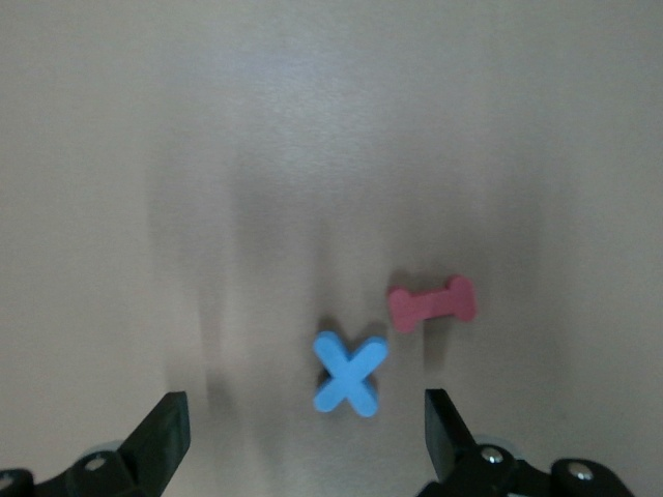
Q: Wrist camera view: which way, up or down, to aim the gripper at the red letter?
[A] down
[B] up
A: [B] up
